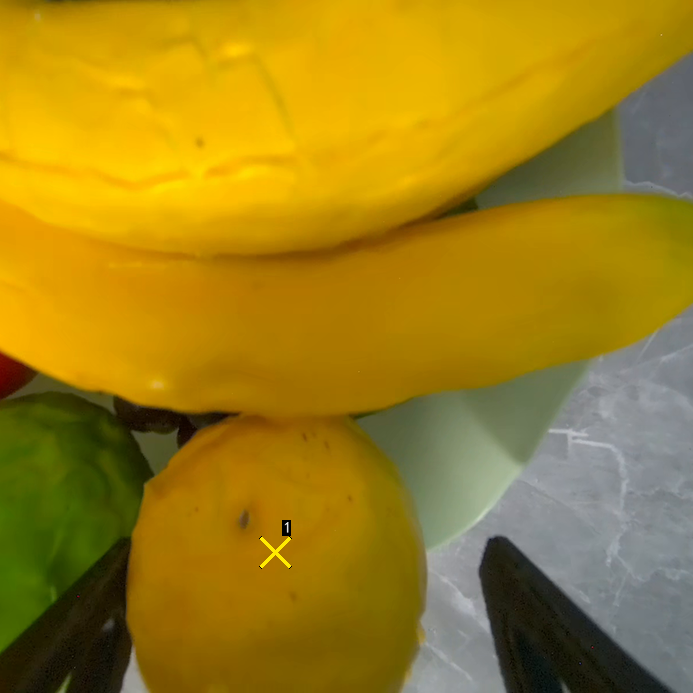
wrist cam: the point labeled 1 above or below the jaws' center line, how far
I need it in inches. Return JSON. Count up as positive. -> {"up_in": 0.9}
